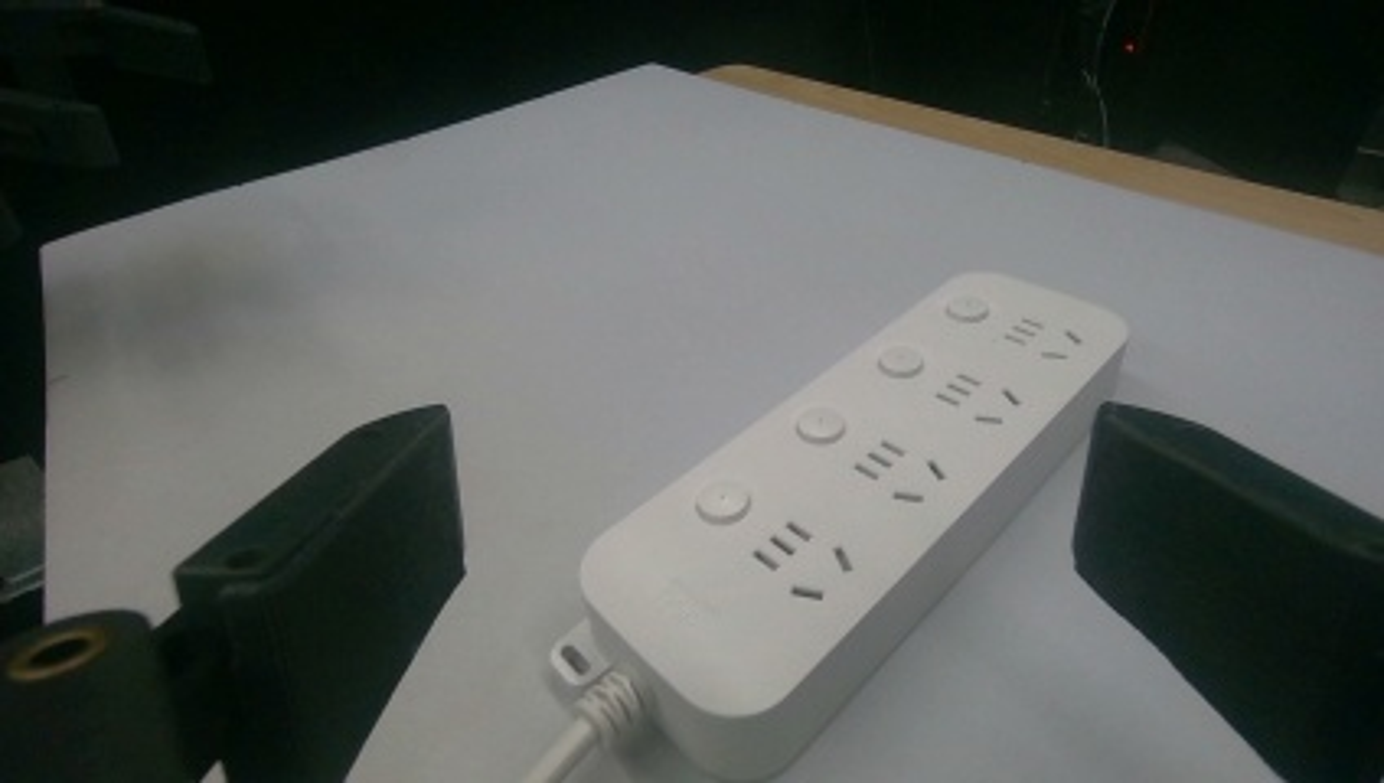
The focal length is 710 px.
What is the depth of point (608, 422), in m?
0.275
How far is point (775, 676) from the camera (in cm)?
15.5
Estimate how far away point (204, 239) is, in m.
0.447
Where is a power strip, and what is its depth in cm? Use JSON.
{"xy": [762, 582], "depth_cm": 17.5}
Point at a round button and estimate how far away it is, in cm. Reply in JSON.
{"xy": [723, 500], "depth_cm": 19.6}
